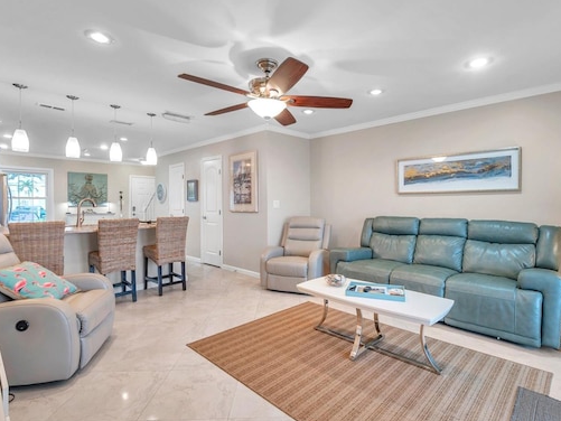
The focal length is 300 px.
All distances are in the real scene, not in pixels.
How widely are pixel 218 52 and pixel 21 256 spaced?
2.75 metres

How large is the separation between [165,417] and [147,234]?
3132 millimetres

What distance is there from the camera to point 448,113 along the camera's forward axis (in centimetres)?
370

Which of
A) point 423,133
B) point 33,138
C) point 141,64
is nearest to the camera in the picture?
point 141,64

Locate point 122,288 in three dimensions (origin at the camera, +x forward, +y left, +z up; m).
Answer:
(4.17, 2.06, -1.02)

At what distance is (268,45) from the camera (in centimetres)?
229

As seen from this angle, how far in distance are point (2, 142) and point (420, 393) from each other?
813cm

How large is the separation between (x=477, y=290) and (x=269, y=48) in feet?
9.08

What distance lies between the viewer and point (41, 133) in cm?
556

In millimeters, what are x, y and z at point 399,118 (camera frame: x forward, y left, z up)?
(4151, -1677, 1300)

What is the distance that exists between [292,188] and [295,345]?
9.55ft

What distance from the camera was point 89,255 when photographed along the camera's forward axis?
3982 millimetres

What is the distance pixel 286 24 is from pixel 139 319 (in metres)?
3.14

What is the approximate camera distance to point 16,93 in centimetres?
353

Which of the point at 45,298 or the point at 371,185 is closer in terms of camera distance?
the point at 45,298

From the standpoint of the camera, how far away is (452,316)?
9.36ft

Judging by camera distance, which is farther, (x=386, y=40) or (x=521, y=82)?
(x=521, y=82)

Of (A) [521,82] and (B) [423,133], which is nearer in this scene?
(A) [521,82]

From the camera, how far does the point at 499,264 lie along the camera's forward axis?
3005 mm

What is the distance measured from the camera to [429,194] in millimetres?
3917

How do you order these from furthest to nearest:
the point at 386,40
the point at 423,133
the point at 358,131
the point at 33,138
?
the point at 33,138
the point at 358,131
the point at 423,133
the point at 386,40

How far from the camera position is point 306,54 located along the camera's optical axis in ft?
8.01

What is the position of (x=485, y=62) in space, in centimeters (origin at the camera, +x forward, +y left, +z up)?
(249, -177, 128)
